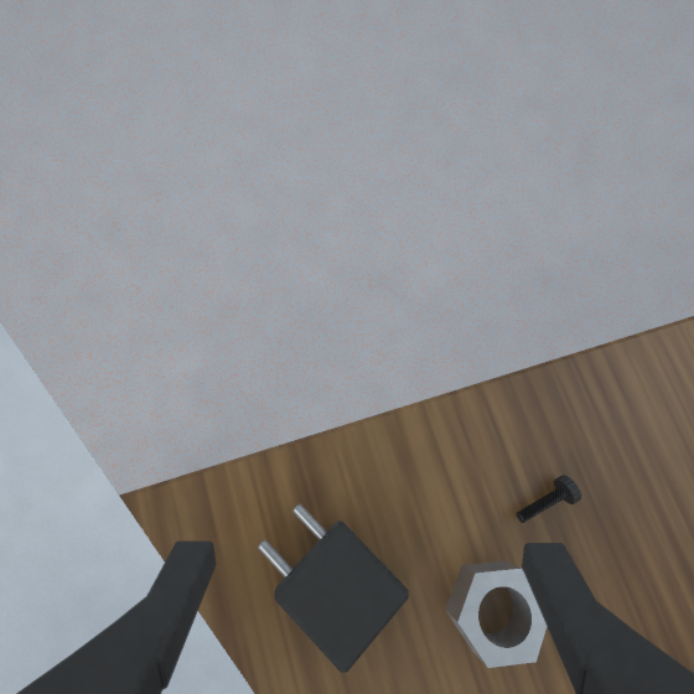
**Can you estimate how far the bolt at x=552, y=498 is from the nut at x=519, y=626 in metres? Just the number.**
0.052

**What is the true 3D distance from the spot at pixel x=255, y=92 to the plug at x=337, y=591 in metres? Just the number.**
1.470

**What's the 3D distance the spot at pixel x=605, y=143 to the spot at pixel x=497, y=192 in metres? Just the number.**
0.404

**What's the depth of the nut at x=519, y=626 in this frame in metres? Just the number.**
0.182

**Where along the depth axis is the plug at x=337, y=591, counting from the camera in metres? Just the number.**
0.176

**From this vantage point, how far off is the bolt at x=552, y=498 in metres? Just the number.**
0.198

